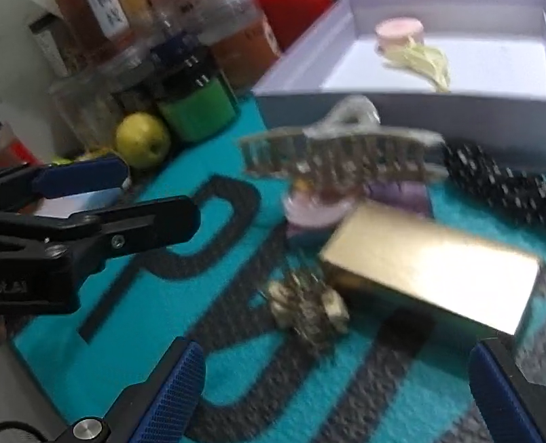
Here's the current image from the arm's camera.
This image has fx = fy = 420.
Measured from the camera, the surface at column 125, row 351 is 253 millimeters away.
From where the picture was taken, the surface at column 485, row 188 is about 221 millimeters away.
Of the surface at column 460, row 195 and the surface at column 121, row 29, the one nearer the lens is the surface at column 460, row 195.
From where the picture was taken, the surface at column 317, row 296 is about 208 millimeters away.
